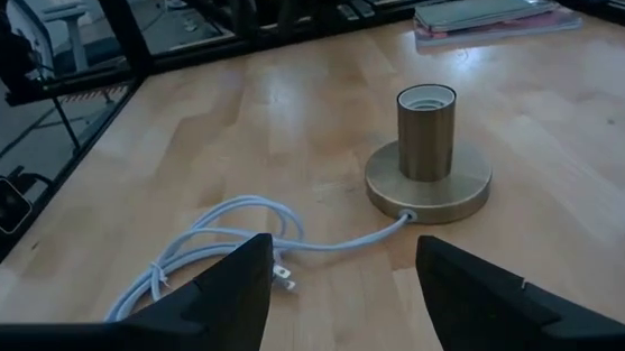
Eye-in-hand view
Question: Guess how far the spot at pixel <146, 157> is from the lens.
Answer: 0.430 meters

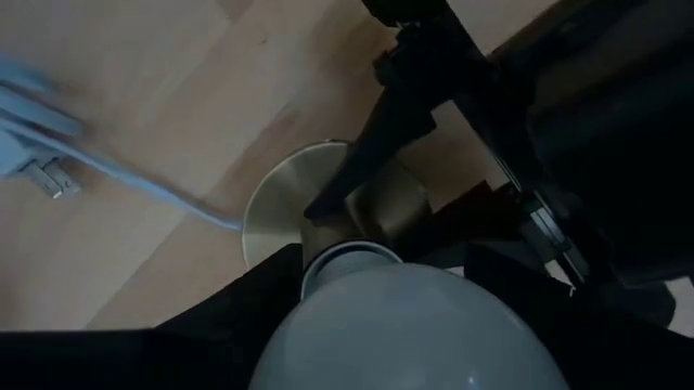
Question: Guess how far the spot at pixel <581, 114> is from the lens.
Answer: 0.073 meters

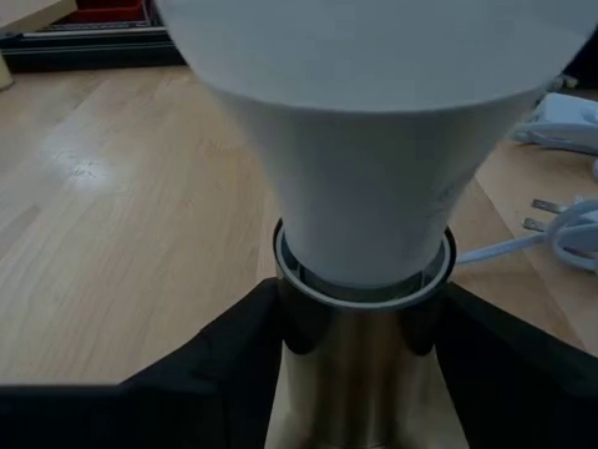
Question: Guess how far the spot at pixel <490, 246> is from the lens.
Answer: 0.182 meters

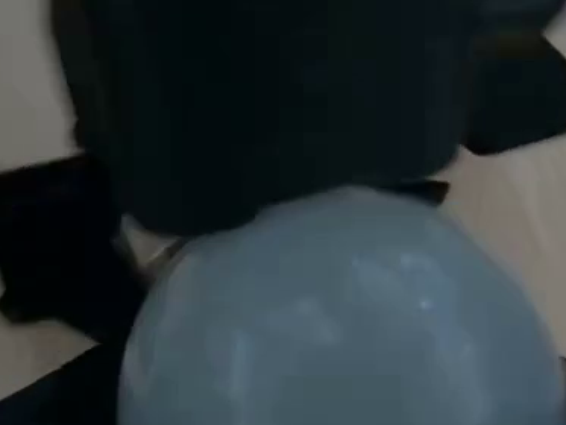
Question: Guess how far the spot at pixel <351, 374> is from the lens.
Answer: 0.060 meters

